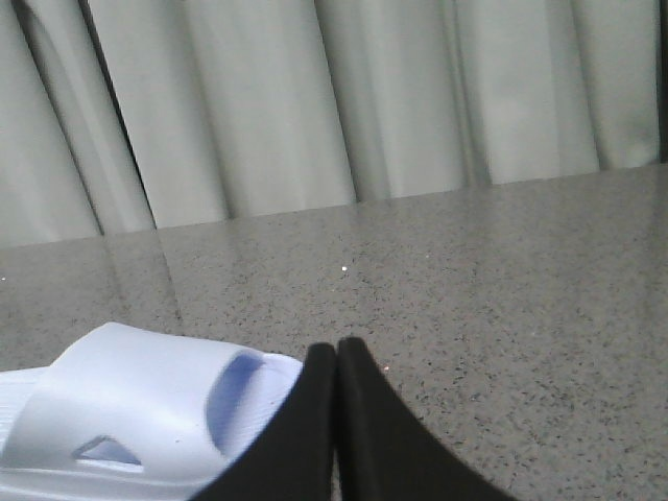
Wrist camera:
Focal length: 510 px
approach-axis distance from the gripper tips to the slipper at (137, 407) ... 9.0 centimetres
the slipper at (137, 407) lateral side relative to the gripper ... left
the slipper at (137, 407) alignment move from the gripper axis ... left 8.8 centimetres / down 7.8 centimetres
